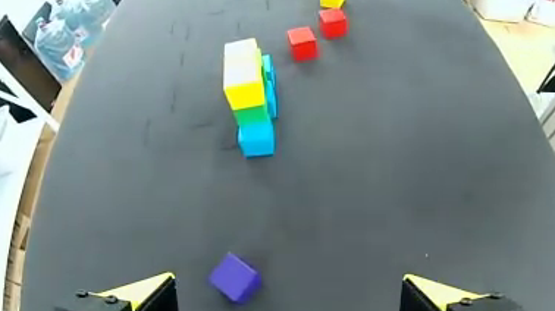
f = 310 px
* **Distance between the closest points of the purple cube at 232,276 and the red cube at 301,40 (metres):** 0.248
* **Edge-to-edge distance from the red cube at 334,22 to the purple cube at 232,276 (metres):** 0.300
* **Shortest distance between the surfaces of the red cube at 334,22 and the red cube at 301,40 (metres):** 0.024
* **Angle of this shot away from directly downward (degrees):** 31
